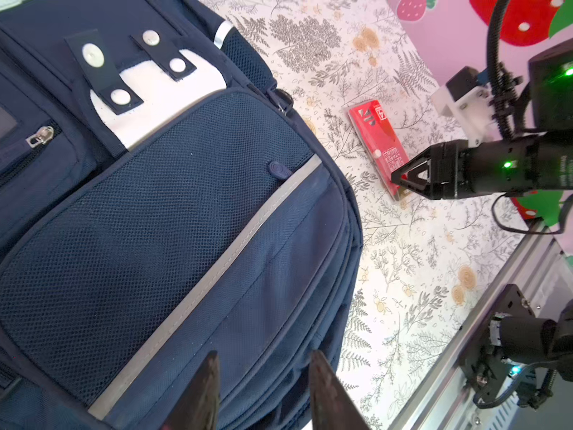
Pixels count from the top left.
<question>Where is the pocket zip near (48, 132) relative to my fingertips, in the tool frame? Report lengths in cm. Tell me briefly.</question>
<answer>Shift 16.0cm to the left, 6.6cm up and 12.9cm forward.</answer>
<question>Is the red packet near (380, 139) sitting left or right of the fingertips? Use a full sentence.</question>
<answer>To reach the red packet near (380, 139), the hand has to go right.</answer>
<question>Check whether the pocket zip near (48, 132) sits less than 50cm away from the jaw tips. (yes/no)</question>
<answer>Yes.</answer>
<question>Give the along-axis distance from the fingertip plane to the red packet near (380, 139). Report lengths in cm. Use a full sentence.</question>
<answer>In the pointing direction, the distance still to close between the jaws and the red packet near (380, 139) is 35.2cm.</answer>
